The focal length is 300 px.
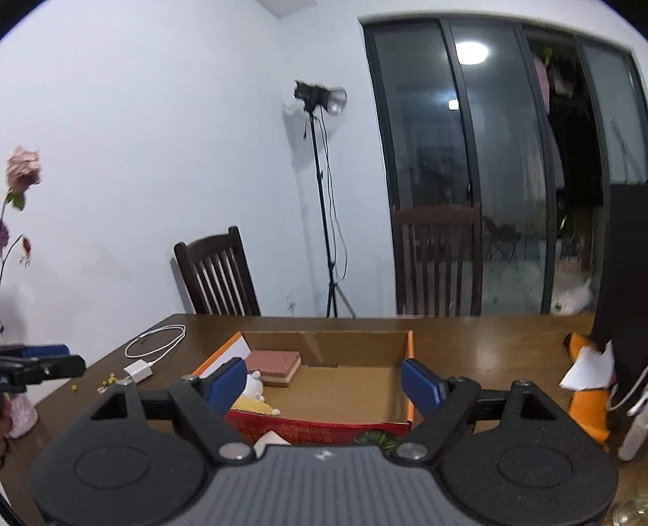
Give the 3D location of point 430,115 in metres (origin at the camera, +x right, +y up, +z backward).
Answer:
(0.706, 1.184, -1.670)

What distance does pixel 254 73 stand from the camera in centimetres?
137.1

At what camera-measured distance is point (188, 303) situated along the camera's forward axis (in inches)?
40.67

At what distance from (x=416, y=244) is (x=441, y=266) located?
6.78 inches

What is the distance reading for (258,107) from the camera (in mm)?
1444

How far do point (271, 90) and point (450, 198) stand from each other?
137.5 cm

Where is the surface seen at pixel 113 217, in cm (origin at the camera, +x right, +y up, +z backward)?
(-62.1, 22.1, -70.6)

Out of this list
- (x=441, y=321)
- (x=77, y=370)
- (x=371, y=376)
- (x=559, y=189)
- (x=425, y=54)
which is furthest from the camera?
(x=559, y=189)

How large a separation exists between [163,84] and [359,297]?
5.757 feet

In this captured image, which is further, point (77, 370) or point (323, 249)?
point (323, 249)

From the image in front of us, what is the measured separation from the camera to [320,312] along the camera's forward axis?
224.3cm

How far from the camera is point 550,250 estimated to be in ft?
5.355

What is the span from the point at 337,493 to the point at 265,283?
5.168 feet

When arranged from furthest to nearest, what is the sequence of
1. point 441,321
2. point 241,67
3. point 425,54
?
point 425,54, point 241,67, point 441,321

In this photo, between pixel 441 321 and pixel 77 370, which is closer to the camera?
pixel 77 370

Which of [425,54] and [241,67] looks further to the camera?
[425,54]

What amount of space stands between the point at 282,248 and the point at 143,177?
3.389 ft

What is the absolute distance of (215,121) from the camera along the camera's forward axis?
1.124 meters

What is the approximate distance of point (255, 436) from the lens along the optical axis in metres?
0.340

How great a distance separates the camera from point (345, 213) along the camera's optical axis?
1927mm

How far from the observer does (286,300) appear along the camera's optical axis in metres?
1.816

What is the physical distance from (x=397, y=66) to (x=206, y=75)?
4.312ft

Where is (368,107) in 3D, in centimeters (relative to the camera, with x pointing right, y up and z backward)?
(28.3, 119.1, -166.8)
